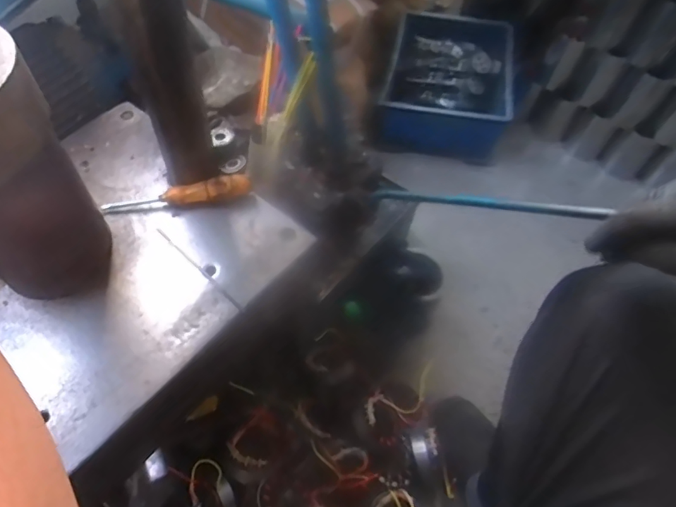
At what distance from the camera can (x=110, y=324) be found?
0.497 meters

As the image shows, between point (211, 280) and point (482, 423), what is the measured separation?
58.6 cm

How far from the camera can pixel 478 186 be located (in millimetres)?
1268

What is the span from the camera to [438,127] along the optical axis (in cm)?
117.7

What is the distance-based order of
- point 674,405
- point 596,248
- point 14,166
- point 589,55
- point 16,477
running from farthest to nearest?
point 589,55 → point 674,405 → point 596,248 → point 14,166 → point 16,477

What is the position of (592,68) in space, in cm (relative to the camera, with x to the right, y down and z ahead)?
(55.0, -40.5, 114.6)

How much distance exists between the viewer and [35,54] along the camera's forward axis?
2.269 ft

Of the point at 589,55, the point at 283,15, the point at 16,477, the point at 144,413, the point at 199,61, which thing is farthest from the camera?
the point at 589,55

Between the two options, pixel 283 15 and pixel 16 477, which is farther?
pixel 283 15

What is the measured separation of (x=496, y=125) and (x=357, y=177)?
0.536 meters

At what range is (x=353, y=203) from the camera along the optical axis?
75.9cm

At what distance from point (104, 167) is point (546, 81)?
1044 mm

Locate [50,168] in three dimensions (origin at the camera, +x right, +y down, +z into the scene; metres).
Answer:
(-0.272, -0.081, 0.424)

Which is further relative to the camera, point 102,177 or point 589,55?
point 589,55

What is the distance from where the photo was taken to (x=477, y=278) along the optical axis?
1019 mm

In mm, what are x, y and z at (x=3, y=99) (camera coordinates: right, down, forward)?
(-250, -116, 332)

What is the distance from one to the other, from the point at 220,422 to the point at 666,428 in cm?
57.1

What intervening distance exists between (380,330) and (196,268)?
358 mm

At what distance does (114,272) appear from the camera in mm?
531

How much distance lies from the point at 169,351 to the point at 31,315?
166 mm

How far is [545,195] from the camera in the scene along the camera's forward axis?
1248 millimetres

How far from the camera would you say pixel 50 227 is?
1.468ft

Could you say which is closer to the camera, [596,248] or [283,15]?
[596,248]
